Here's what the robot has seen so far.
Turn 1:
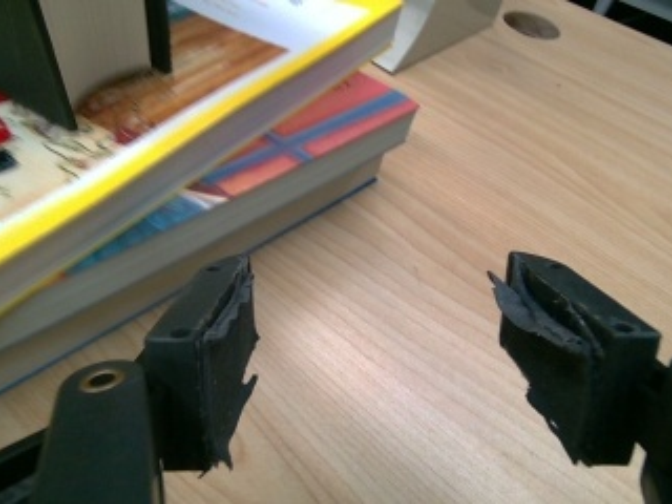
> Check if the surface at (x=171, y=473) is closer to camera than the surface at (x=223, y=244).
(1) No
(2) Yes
2
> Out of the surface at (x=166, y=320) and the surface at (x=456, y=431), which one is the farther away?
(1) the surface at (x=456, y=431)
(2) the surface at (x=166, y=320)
1
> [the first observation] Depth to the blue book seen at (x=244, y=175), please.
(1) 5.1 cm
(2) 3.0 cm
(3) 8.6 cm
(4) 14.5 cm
4
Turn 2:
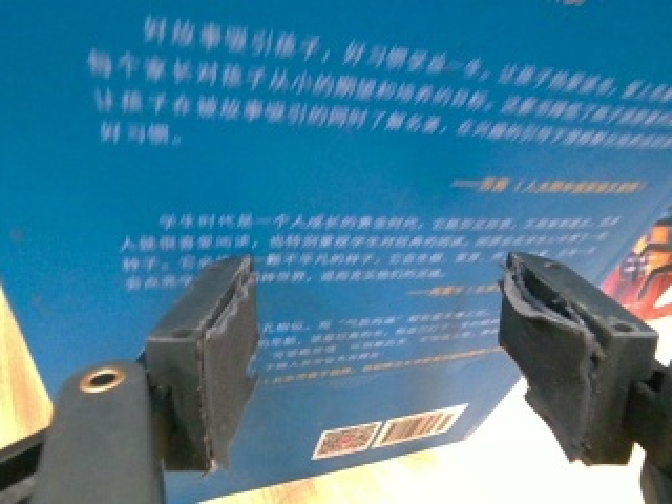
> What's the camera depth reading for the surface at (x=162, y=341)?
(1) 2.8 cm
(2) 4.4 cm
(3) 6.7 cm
3
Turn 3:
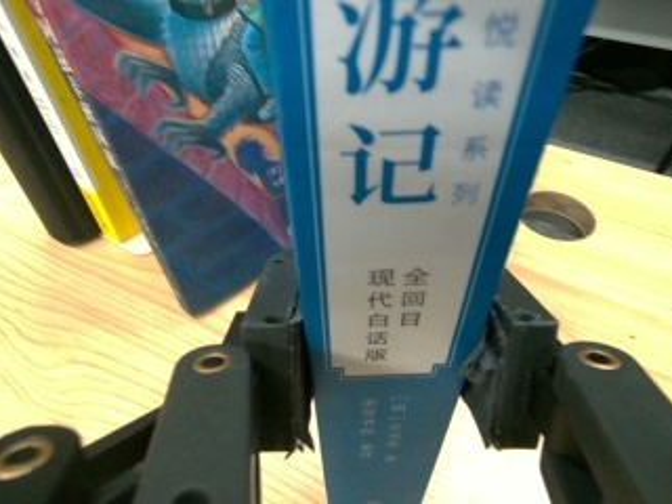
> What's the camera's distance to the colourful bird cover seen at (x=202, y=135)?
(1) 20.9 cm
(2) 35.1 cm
1
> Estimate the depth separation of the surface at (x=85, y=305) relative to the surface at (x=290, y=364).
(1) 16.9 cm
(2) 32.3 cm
1
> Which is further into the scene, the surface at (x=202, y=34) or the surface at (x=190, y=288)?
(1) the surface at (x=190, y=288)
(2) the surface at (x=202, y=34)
1
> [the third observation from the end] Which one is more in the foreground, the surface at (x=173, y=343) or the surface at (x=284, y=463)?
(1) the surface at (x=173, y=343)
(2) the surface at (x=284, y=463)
1
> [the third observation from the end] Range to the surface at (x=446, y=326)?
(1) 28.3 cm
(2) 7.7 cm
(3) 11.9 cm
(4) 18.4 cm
4
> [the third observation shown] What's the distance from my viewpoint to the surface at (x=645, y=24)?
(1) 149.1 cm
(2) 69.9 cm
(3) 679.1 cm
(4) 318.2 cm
1
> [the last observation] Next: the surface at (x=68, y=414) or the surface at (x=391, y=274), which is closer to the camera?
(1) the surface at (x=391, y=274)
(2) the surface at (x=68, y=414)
1
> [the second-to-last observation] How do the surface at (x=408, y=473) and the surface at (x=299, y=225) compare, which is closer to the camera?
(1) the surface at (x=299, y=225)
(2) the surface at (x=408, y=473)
1
